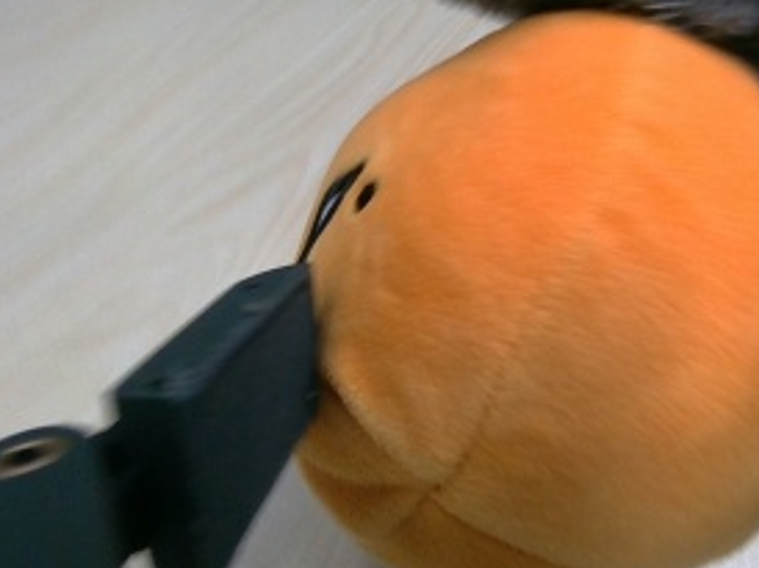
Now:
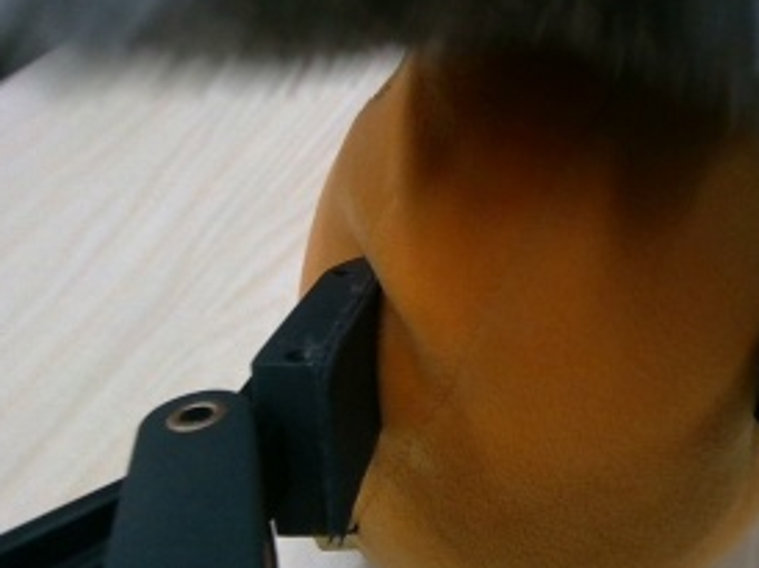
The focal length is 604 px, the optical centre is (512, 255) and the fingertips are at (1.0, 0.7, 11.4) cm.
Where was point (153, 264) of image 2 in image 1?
[83, 173]
